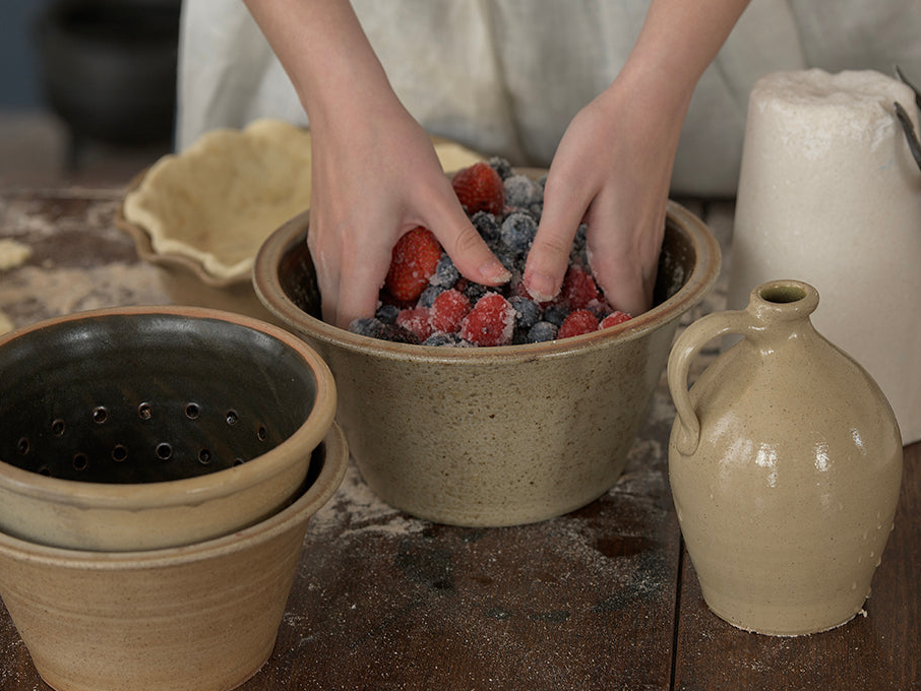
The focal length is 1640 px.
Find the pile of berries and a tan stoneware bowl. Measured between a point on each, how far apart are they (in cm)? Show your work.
Pile of berries: pixel (474, 305), depth: about 98.6 cm
Tan stoneware bowl: pixel (494, 394), depth: about 94.2 cm
Difference across the image: about 5.4 cm
Depth difference = 98.6 - 94.2 = 4.4 cm
Distance = sqrt(difference across the image^2 + depth difference^2) = sqrt(5.4^2 + 4.4^2) = 7.0 cm
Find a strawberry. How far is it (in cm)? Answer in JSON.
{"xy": [413, 264], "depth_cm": 99.3}
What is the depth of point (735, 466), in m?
0.871
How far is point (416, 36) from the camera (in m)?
1.393
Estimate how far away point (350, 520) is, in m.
1.011
